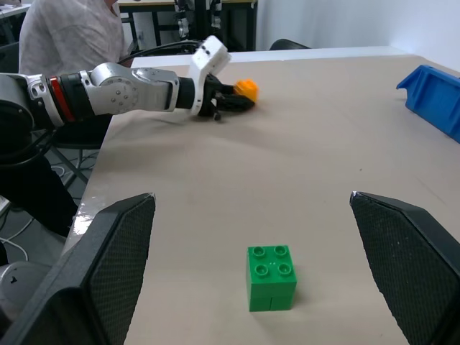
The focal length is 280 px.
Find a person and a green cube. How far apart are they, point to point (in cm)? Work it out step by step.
Person: at (65, 33), depth: about 86.6 cm
Green cube: at (271, 276), depth: about 18.3 cm
Gap across the image: about 72.4 cm
Depth gap = 86.6 - 18.3 = 68.3 cm
Distance = sqrt(gap across the image^2 + depth gap^2) = sqrt(72.4^2 + 68.3^2) = 99.5 cm
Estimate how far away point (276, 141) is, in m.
0.399
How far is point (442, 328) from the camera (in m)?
0.061
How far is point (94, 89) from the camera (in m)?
0.352
